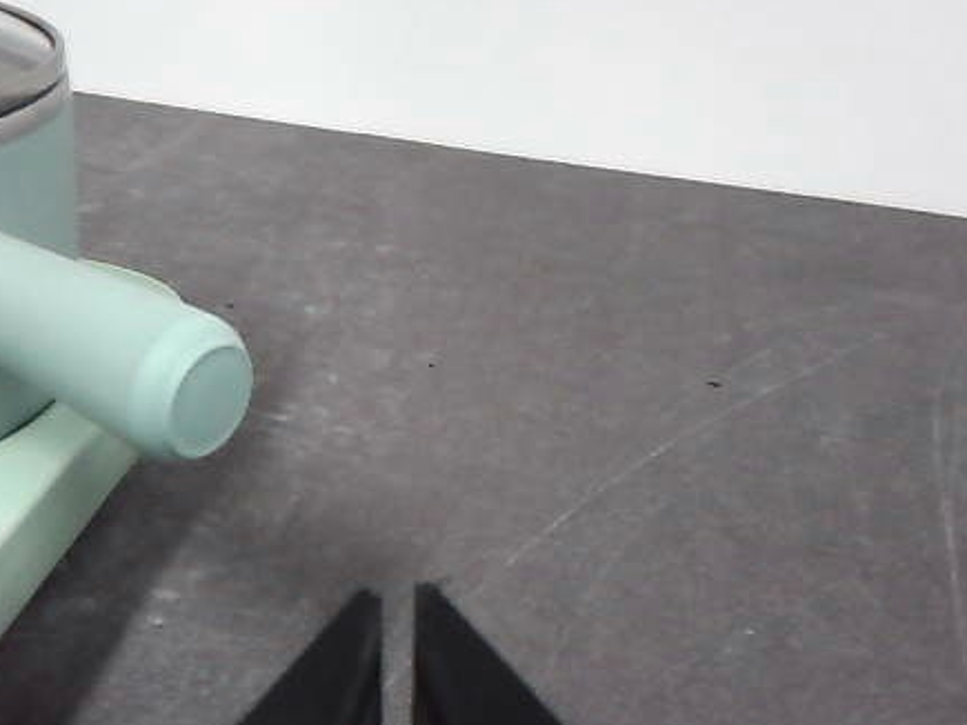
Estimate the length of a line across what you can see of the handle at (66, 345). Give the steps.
Real size ≈ 2.9 cm
Edge pixels: (41, 388), (113, 270)
Size in pixels = √((113 - 41)² + (388 - 270)²) = 138 px
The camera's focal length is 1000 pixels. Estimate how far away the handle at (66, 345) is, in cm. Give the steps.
Distance = focal length × real size / size in pixels = 1000 × 2.9 / 138 = 21.0 cm
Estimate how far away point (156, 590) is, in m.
0.310
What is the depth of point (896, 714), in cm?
29.2
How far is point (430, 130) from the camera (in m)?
0.722
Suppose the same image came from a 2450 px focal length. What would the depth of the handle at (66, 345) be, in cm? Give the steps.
Distance = focal length × real size / size in pixels = 2450 × 2.9 / 138 = 51.5 cm
